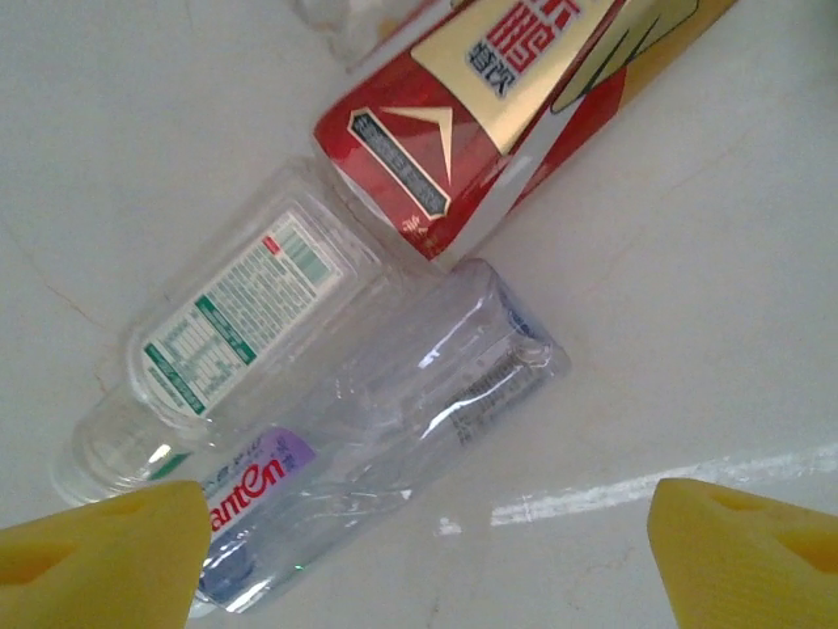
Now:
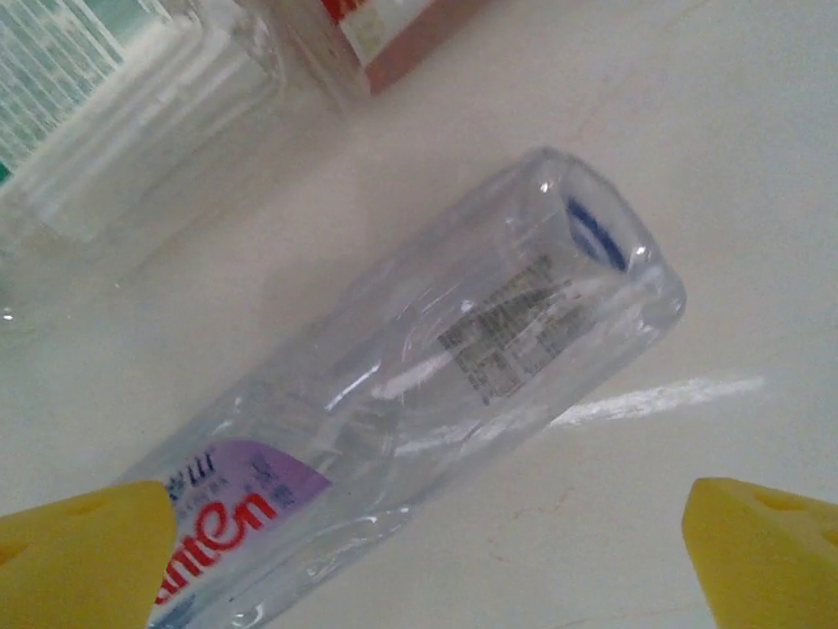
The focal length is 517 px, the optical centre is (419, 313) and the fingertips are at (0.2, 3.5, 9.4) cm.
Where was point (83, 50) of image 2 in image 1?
[296, 292]
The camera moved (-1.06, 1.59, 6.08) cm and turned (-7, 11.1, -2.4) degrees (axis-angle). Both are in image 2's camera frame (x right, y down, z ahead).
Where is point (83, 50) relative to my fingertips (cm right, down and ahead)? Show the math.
In image 1: (296, 292)
Lens distortion: small
Corrected for the turn = (296, 292) rotated by (7, -11.1, 2.4) degrees = (183, 216)
Parallax in y = 216 - 50 = 166 px
Pixels from centre = 216 - 313 = -97 px
Depth = (focal length × move down - pixels from centre × move ahead) / parallax = (517 × 1.59 - (-97) × 6.08) / 166 = (822.03 - (-589.76)) / 166 = 1411.79 / 166 = 8.5 cm
Right of the camera = (x - centre x) × depth / focal length = (83 - 419) × 8.5 / 517 = -5.5 cm
Down from the camera = (y - centre y) × depth / focal length = (50 - 313) × 8.5 / 517 = -4.3 cm
From the fingertips = (right, down, depth) - fingertips = (-5.5, -4.3, 8.5) - (0.2, 3.5, 9.4) = (-5.7, -7.8, -0.9) cm
Between the fingers? no
